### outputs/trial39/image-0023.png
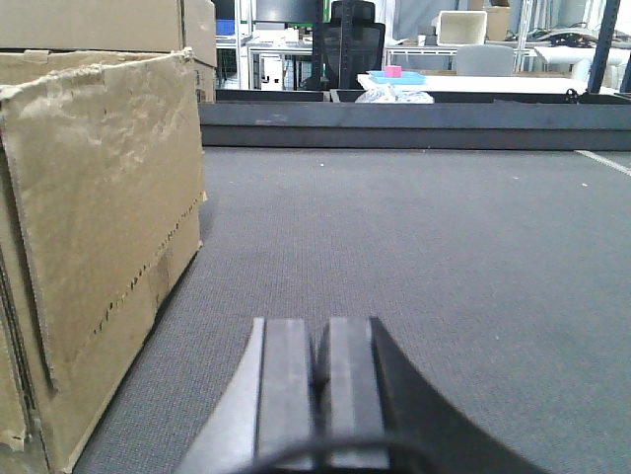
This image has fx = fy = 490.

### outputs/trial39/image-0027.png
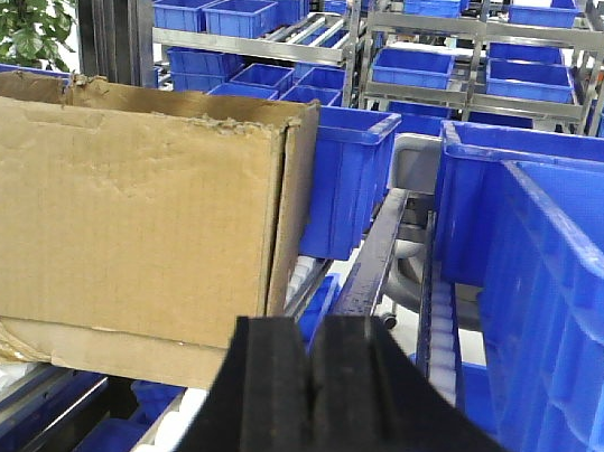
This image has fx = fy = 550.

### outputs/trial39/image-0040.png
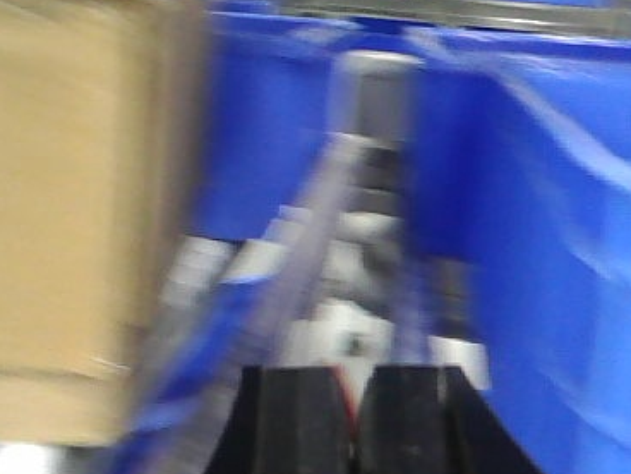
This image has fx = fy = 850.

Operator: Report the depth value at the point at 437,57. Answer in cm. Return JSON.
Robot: {"result_cm": 66.7}
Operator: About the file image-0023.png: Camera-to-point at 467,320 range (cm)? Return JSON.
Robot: {"result_cm": 40.4}
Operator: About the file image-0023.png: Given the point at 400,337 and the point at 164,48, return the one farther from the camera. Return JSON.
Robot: {"result": "point at 164,48"}
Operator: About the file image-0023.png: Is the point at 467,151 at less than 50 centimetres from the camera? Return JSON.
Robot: {"result": false}
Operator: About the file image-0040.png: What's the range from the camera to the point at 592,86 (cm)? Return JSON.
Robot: {"result_cm": 58.9}
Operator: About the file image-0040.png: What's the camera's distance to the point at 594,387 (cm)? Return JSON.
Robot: {"result_cm": 26.3}
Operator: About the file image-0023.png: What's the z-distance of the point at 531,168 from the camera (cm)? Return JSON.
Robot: {"result_cm": 80.4}
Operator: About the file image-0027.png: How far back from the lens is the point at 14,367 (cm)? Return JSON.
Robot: {"result_cm": 44.0}
